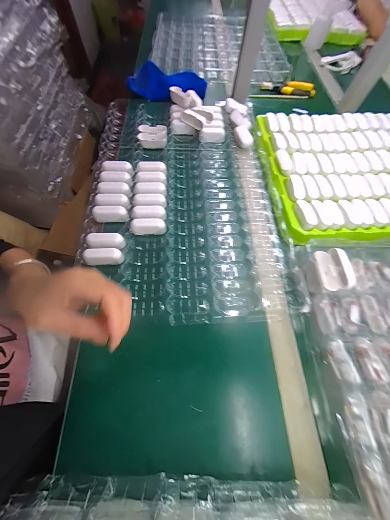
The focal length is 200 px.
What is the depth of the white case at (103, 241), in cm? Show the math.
Edge pixels: (85, 239), (125, 242)
Real span ≈ 7.2 cm
Apparent span = √((125 - 85)² + (242 - 239)²) = 40 px
Distance from the camera = focal length · real span / apparent span = 200 · 7.2 / 40 = 36.0 cm
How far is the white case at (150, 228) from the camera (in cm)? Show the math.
Edge pixels: (129, 227), (166, 226)
Real span ≈ 7.0 cm
Apparent span = √((166 - 129)² + (227 - 226)²) = 37 px
Distance from the camera = focal length · real span / apparent span = 200 · 7.0 / 37 = 37.8 cm
